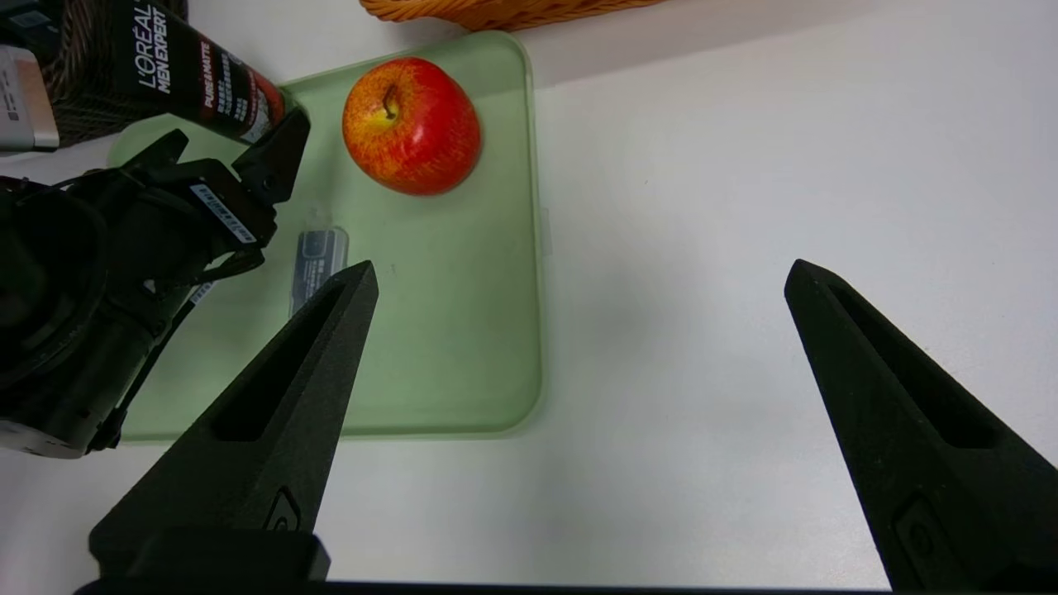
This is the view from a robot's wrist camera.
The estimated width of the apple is eight centimetres.
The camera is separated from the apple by thirty centimetres.
